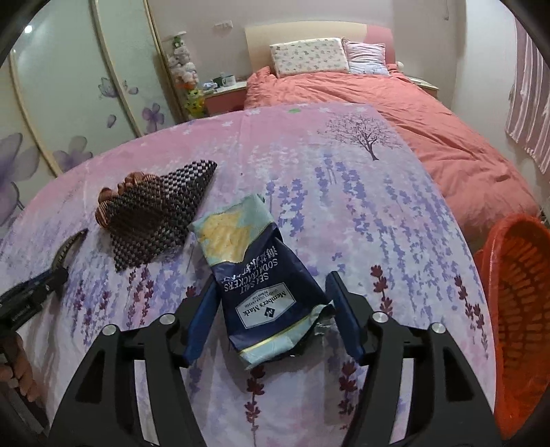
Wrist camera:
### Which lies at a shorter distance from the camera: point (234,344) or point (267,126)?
Point (234,344).

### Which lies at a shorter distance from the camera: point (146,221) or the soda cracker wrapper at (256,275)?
The soda cracker wrapper at (256,275).

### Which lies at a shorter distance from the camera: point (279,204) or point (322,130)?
Point (279,204).

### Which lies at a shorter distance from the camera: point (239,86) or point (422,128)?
Point (422,128).

